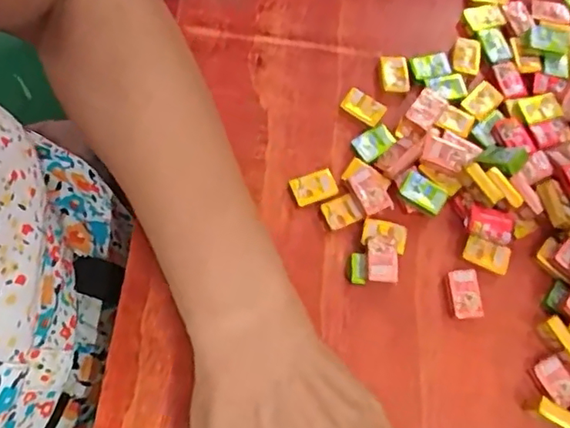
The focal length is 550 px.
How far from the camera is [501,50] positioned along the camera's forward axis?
1.166ft

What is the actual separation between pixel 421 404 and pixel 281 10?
0.253 meters

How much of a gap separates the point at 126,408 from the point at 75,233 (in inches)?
4.77

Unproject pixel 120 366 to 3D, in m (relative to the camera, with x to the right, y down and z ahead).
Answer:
(-0.087, 0.081, 0.291)

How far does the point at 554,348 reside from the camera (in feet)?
0.988

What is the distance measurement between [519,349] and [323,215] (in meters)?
0.132

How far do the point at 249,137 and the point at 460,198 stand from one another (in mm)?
131

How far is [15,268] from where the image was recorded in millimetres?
236

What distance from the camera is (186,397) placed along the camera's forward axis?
28.8 cm

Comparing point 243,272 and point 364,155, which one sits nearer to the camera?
point 243,272

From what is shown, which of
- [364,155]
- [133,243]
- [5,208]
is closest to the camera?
[5,208]

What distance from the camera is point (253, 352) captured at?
0.238m

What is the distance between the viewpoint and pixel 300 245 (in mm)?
317

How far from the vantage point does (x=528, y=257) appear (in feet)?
1.047

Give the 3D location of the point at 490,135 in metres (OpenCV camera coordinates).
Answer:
(0.125, -0.048, 0.335)

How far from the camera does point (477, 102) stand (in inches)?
13.46

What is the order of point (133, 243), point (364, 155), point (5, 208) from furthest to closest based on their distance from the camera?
point (364, 155), point (133, 243), point (5, 208)

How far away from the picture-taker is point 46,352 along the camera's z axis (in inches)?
10.92

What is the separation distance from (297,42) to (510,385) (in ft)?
0.795

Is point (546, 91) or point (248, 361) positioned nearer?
point (248, 361)

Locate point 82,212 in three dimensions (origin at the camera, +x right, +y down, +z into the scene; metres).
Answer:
(-0.135, -0.001, 0.366)
